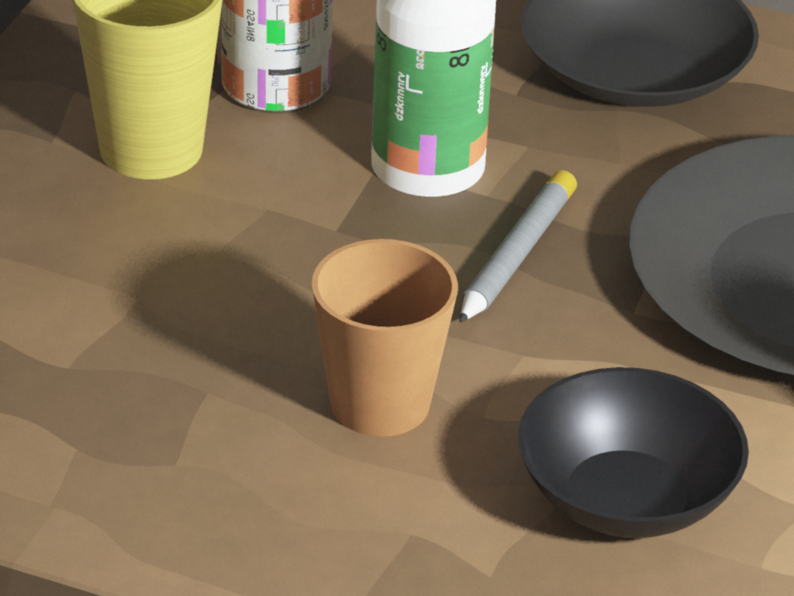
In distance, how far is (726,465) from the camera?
1506 mm

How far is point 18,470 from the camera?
1.519m

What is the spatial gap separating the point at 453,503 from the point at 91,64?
351 mm

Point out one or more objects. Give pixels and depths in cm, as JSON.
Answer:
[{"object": "bowl", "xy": [641, 46], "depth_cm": 183.2}]

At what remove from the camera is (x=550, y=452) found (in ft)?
4.993

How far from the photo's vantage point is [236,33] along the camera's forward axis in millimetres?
1742

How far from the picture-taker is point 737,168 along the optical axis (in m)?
1.714

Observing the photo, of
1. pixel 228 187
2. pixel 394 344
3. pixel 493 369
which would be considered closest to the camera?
pixel 394 344

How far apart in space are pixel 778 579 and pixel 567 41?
470 mm

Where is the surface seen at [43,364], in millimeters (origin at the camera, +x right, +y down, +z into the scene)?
(-189, 36, 1585)

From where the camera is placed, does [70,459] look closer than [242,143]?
Yes

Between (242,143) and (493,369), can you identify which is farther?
(242,143)

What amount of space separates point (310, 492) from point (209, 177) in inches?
10.80

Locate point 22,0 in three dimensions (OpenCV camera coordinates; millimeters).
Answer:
(-248, -197, 1956)

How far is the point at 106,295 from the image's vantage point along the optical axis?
1632 millimetres

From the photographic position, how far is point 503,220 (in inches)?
66.83

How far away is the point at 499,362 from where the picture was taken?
62.96 inches

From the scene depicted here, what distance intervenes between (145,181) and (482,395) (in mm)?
264
